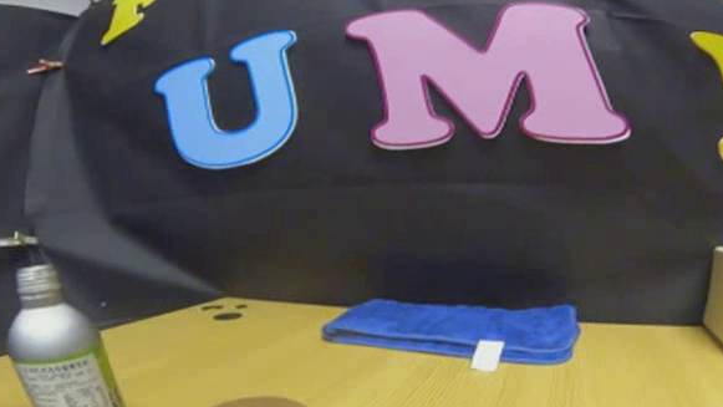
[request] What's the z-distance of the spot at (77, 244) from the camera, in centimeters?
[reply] 84.7 centimeters
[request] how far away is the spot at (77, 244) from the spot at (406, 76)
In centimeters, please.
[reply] 92.1 centimeters
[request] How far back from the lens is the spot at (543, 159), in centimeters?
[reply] 49.2 centimeters
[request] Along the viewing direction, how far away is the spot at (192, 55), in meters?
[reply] 0.696 meters
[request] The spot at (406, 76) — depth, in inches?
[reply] 21.8 inches
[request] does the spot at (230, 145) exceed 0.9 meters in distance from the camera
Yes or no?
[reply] No
